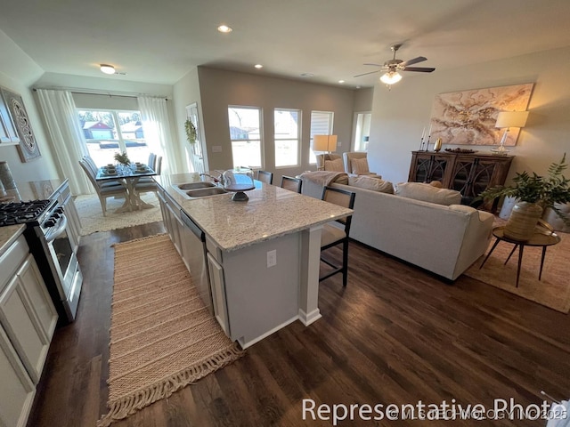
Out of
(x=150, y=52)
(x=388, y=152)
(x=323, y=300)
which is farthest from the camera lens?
(x=388, y=152)

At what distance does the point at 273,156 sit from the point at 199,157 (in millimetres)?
1744

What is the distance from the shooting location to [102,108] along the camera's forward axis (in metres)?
5.24

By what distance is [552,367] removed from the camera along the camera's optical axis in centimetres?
144

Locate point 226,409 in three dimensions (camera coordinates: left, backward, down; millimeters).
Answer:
(323, -1246, 1088)

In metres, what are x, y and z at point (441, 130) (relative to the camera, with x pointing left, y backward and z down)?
(-3.30, -4.74, -1.76)

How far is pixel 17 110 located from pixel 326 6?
4.89m

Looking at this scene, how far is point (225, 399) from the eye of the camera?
1.29 meters

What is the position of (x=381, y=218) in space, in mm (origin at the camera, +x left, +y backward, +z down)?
(-1120, -2607, 57)

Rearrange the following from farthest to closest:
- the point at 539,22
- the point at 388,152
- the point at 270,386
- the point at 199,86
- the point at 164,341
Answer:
the point at 388,152 > the point at 199,86 > the point at 539,22 > the point at 164,341 > the point at 270,386

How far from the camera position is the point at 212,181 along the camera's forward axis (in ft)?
9.14

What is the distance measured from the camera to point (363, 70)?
4570 millimetres

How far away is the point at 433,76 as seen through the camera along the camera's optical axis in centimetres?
470

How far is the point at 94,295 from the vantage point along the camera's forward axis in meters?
2.12

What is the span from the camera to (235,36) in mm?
2936

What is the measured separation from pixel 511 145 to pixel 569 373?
4.03 metres

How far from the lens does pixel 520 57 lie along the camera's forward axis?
3.68 meters

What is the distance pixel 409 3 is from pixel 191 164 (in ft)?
16.9

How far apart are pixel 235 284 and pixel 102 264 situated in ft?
7.13

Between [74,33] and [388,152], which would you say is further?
[388,152]

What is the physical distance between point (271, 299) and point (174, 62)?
4390 mm

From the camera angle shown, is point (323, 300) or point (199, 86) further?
point (199, 86)

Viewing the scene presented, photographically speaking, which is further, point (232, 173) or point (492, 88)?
point (492, 88)
